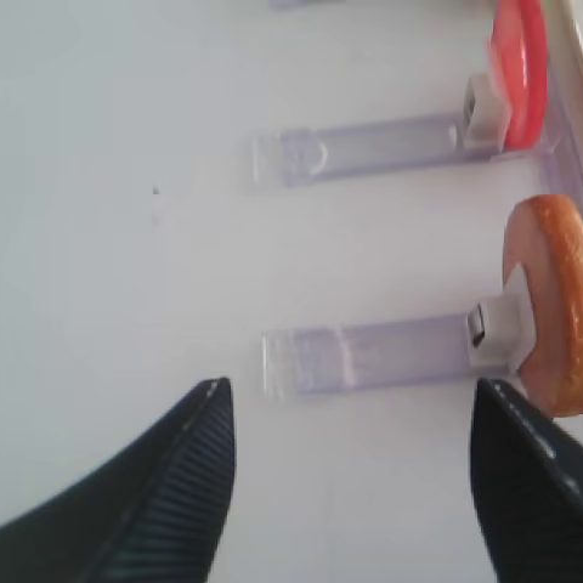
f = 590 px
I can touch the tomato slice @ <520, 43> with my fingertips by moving 3.3 inches right, 2.5 inches up and 8.1 inches forward.
